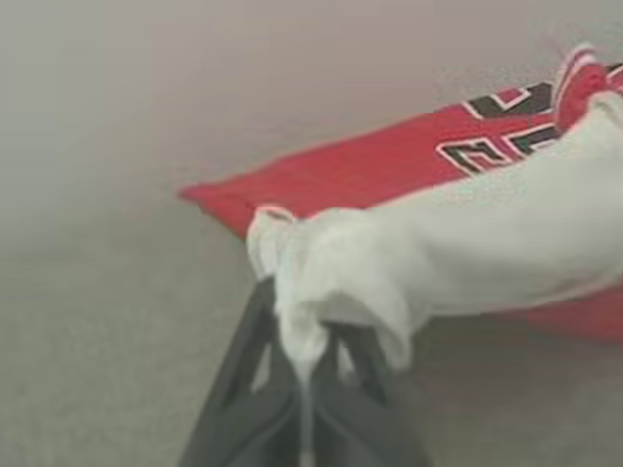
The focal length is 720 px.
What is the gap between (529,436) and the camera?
0.198 metres

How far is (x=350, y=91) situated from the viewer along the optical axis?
0.439 m

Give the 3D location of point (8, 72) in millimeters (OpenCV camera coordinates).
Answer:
(-150, -80, 361)

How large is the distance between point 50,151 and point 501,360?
0.269 metres

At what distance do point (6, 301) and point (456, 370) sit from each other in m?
0.181

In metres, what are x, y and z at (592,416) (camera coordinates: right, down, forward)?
(0.080, 0.052, 0.201)

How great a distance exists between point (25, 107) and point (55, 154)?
0.029 metres

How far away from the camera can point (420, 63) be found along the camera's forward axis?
0.449 meters

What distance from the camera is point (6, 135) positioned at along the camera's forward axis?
1.229ft

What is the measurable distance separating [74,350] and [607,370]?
18.0cm

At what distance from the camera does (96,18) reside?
36.6 cm

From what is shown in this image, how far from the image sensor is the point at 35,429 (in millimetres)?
226

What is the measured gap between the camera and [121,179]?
0.406m

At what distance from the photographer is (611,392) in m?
0.208

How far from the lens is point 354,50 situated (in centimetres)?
42.9

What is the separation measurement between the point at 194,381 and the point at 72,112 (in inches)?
8.09

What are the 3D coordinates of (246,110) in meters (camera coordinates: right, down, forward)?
(-0.038, -0.071, 0.420)
